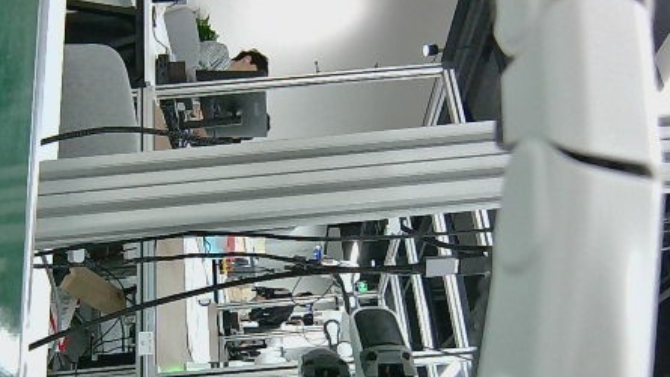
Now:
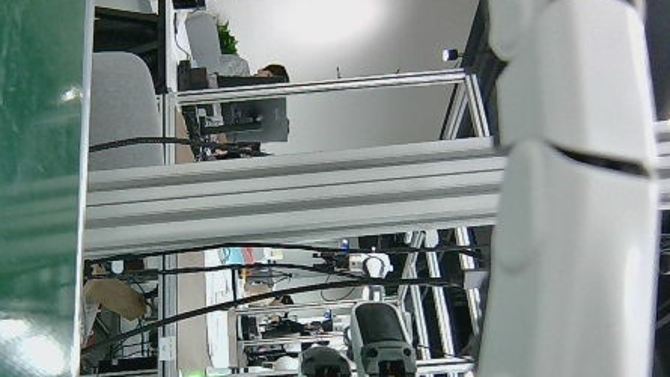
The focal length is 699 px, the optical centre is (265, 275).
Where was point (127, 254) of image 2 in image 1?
[95, 246]
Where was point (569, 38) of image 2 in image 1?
moved
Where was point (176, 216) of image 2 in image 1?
[145, 208]
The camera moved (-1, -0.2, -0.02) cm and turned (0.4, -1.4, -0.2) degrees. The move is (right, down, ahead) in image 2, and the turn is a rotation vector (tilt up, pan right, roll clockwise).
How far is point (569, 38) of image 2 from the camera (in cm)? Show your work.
In image 1: it moved, so can't triangulate
Depth ≈ 6.3 cm
